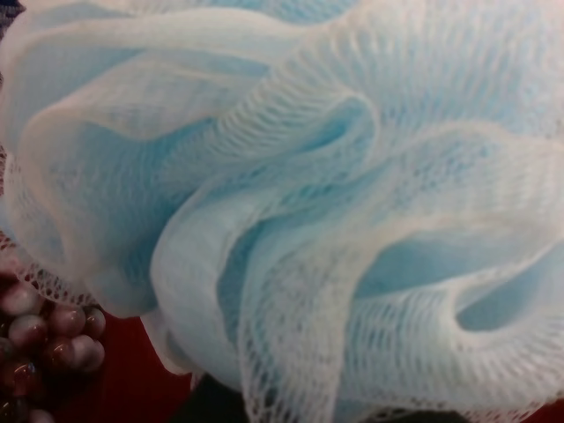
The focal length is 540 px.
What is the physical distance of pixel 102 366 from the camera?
0.315 meters

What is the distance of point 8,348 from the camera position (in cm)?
26.8

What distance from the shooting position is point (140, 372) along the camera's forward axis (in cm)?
32.3

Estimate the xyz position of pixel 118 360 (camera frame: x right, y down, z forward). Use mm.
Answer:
(-98, 88, 321)

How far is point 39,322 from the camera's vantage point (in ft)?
0.916

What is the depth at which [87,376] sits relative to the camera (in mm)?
312

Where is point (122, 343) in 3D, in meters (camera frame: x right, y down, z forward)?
(-0.098, 0.079, 0.326)

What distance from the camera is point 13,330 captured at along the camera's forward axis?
275 millimetres

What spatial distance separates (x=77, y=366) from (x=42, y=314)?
0.109 ft

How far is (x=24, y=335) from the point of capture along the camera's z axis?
0.273 m

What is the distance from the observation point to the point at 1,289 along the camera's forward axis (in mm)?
286

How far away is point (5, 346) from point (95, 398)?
64 mm

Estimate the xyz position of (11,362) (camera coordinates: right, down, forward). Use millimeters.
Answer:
(-132, 73, 262)

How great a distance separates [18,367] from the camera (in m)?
0.261
